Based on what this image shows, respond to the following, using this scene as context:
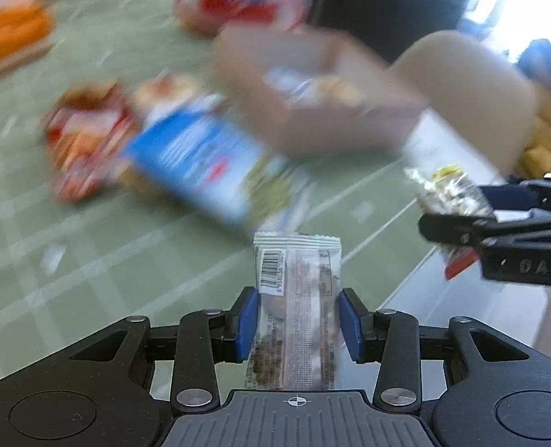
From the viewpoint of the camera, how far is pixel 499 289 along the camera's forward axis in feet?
0.971

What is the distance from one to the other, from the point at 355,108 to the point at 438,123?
24.5cm

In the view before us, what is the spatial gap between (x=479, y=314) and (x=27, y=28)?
0.645 m

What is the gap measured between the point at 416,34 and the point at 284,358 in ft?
7.303

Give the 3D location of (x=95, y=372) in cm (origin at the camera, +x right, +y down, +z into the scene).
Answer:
(-4.1, 3.4, 6.5)

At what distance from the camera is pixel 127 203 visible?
0.260 meters

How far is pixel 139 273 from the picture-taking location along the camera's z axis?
0.740 ft

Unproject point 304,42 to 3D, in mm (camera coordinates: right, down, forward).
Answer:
(39, -266, 460)

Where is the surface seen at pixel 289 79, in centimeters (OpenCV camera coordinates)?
(1.8, -20.2, 45.9)

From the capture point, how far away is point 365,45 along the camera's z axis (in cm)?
210.6

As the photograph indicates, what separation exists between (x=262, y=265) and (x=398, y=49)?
7.391 feet

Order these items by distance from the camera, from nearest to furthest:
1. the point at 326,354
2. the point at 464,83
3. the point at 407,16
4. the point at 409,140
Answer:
the point at 326,354 → the point at 409,140 → the point at 464,83 → the point at 407,16

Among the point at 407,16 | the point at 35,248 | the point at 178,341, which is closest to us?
the point at 178,341

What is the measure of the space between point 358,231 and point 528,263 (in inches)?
7.39

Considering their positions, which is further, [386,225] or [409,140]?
[409,140]

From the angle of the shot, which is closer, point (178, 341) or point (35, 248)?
point (178, 341)

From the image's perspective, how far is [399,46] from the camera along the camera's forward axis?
190.9 centimetres

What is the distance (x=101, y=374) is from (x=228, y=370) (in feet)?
0.484

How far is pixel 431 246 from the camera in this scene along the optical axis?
31.3 centimetres

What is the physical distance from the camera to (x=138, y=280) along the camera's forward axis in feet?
0.728

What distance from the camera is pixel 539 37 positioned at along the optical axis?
4.932ft

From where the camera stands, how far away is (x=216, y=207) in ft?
0.818

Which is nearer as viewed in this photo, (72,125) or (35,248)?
(35,248)
